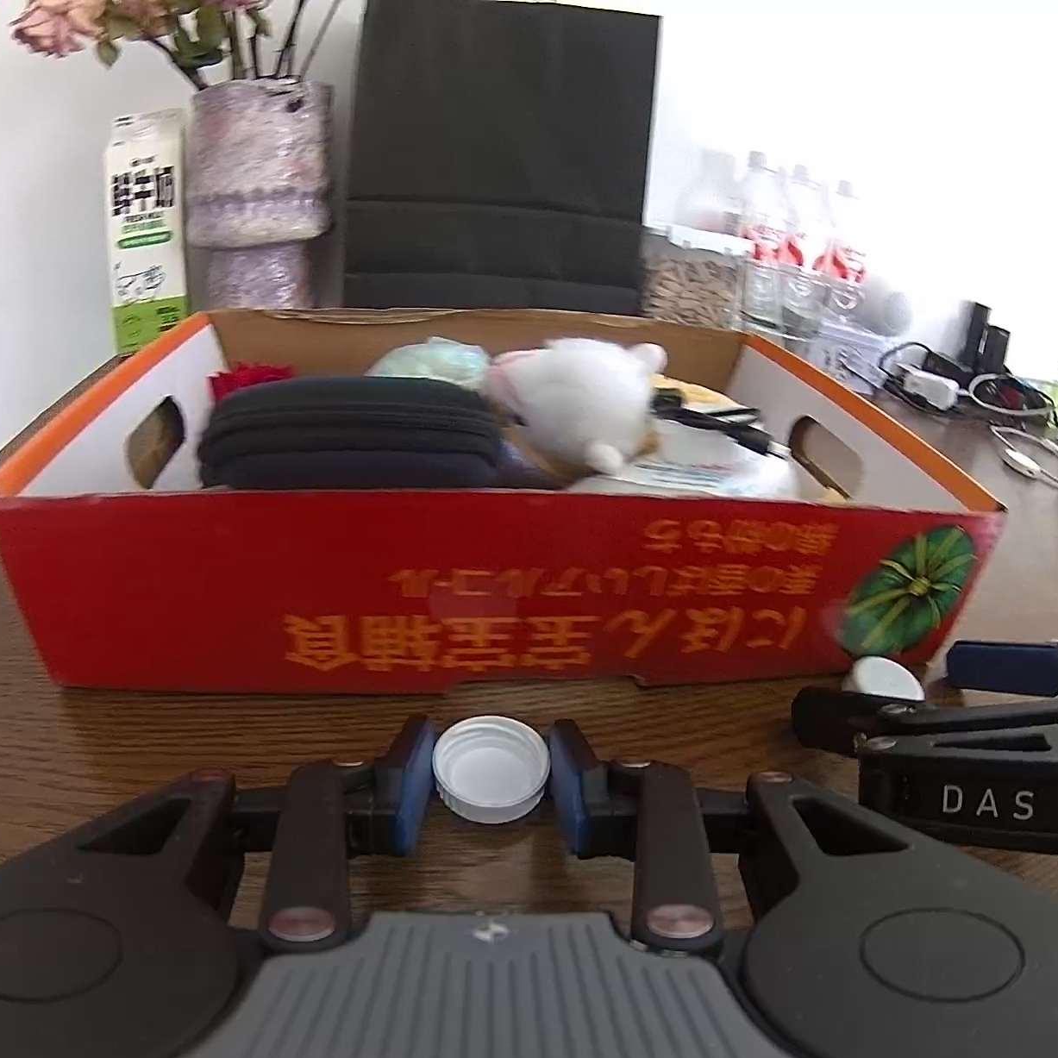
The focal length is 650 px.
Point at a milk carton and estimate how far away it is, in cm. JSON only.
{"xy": [141, 153], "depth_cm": 40.8}
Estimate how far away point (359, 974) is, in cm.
5.1
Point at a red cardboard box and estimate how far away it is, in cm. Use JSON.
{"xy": [160, 585], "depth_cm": 15.2}
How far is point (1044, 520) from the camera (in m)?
0.364
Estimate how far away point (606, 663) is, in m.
0.187
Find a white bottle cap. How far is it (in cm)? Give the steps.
Position in the image: (491, 764)
Opposite edges: (491, 716), (491, 823)
Apparent size = 823 − 716 = 107 px
Actual size ≈ 2.6 cm
Depth = focal length × actual size / apparent size = 650 × 2.6 / 107 = 15.8 cm
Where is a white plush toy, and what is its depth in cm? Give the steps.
Position in the image: (582, 395)
Opposite edges: (486, 373), (649, 413)
Apparent size = √((649 − 486)² + (413 − 373)²) = 168 px
Actual size ≈ 6.1 cm
Depth = focal length × actual size / apparent size = 650 × 6.1 / 168 = 23.6 cm
